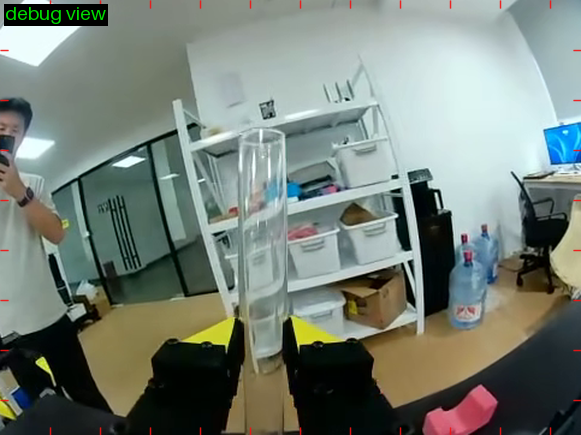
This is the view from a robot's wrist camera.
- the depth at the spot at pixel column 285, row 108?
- 1.71 meters
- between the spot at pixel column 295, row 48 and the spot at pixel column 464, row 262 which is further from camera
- the spot at pixel column 295, row 48
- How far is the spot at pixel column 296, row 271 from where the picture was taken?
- 1.46 meters
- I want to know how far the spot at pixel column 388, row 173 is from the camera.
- 1.27 meters
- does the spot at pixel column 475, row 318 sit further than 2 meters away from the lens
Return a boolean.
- false
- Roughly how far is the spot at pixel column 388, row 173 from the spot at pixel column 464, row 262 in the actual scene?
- 0.76 meters
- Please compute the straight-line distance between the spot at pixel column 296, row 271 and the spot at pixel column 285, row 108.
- 1.12 meters
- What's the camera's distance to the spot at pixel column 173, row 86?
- 2.48 meters
